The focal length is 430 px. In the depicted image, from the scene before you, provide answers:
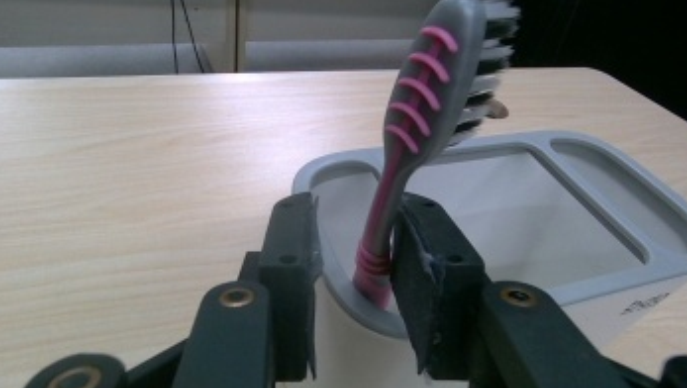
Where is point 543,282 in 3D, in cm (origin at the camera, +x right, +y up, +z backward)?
(10.5, -4.7, -23.4)

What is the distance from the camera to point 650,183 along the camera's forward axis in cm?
18.1

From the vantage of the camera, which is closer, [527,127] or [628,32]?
[527,127]

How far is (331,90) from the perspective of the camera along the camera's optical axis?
435 mm

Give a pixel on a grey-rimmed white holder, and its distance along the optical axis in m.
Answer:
[674,236], 0.168 m

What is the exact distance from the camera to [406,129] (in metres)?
0.08

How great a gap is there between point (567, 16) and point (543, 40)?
0.315 ft

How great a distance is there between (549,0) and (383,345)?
5.096 ft

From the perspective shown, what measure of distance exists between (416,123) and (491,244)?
17.4 centimetres

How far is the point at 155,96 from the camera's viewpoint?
37.1 centimetres

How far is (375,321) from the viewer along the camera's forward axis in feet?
0.30

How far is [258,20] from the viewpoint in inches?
57.68

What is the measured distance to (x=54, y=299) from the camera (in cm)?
21.1

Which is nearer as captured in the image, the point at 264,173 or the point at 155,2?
the point at 264,173

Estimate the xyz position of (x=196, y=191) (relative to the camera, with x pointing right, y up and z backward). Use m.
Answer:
(-0.102, 0.002, -0.292)

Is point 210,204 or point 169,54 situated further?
point 169,54

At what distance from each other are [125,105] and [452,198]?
290 millimetres

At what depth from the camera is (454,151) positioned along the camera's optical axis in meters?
0.18
